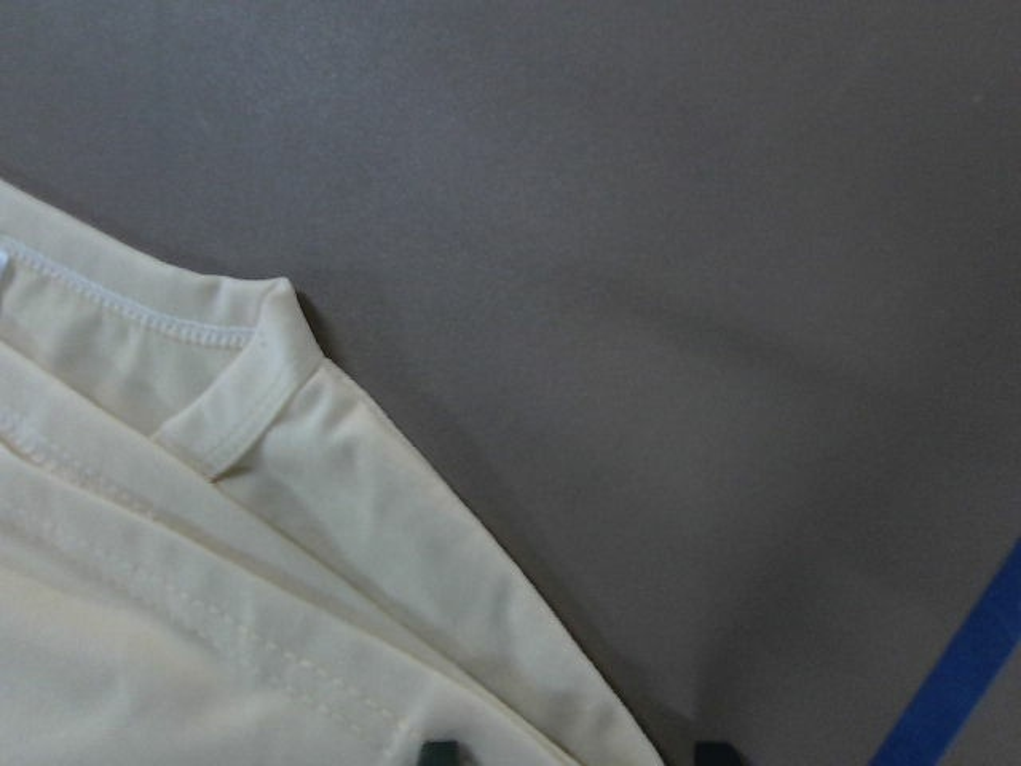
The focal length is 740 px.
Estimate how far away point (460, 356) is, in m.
0.168
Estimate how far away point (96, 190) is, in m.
0.186
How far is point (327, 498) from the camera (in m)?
0.167
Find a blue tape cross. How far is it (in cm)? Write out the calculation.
Pixel: (980, 647)
Opposite edges: (945, 652), (990, 682)
Size in the image = √((990 − 945)² + (682 − 652)²) = 54 px
Physical size ≈ 1.0 cm
Depth = focal length × physical size ÷ size in the image = 740 × 1.0 ÷ 54 = 13.7 cm
